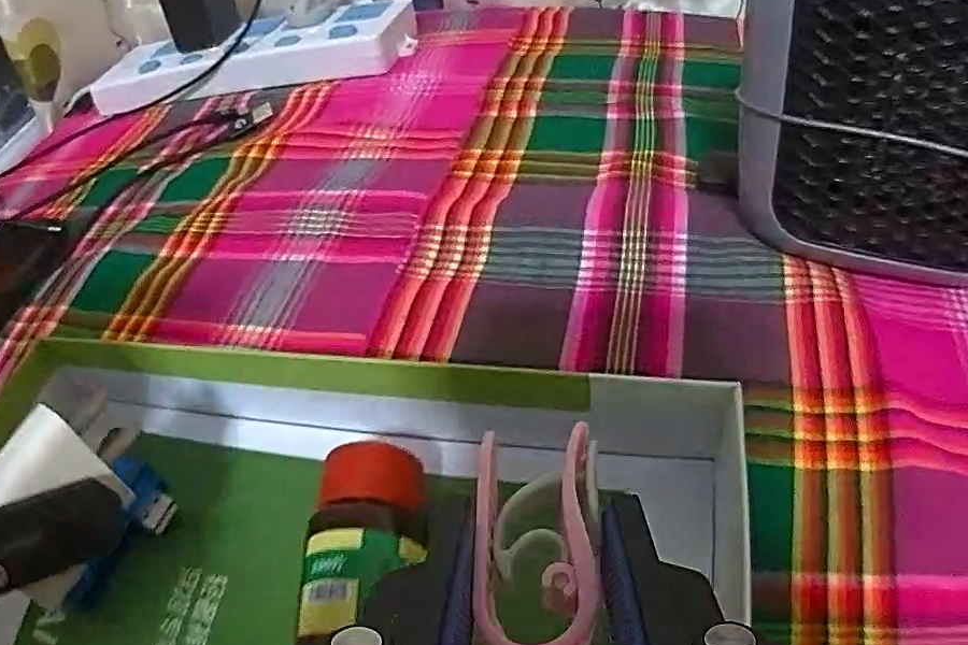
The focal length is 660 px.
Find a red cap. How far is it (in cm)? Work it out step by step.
Pixel: (367, 470)
Endpoints: (323, 472), (423, 477)
Span in pixels = √((423 - 323)² + (477 - 472)²) = 100 px
Real span ≈ 2.5 cm
Distance = focal length × real span / span in pixels = 660 × 2.5 / 100 = 16.5 cm
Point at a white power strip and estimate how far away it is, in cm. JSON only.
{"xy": [361, 38], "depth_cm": 35.9}
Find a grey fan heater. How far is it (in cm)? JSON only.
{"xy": [911, 61], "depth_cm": 16.1}
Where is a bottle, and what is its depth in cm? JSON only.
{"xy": [367, 528], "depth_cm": 14.4}
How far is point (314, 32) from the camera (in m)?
0.378
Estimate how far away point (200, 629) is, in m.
0.157
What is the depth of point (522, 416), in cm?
17.8
